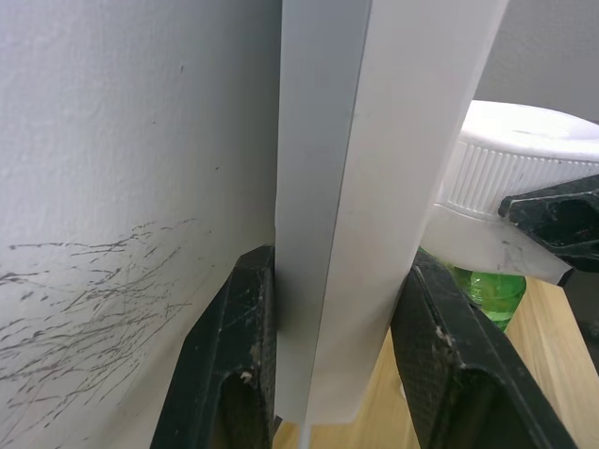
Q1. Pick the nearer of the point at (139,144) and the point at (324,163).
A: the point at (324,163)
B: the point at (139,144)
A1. A

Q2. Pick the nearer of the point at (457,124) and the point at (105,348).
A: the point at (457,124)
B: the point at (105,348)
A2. A

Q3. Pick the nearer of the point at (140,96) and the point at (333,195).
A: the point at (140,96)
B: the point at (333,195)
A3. B

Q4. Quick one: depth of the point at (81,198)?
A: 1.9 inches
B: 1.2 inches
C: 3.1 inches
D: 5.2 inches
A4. C

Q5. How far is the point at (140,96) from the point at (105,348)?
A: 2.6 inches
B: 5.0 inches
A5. A

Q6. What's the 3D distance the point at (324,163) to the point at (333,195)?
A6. 0.2 inches

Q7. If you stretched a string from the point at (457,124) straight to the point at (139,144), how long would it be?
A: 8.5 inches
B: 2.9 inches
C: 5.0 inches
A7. B

